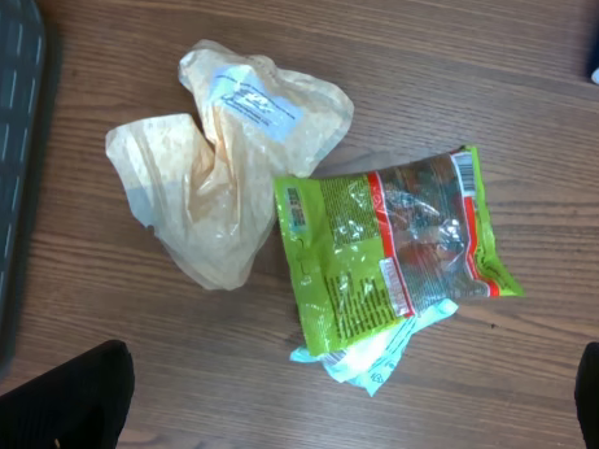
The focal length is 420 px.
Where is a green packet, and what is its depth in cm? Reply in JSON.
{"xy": [389, 235], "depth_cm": 34.2}
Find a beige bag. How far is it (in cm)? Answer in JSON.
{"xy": [276, 113], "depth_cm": 31.5}
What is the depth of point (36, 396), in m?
0.066
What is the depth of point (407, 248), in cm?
34.4
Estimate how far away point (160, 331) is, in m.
0.370
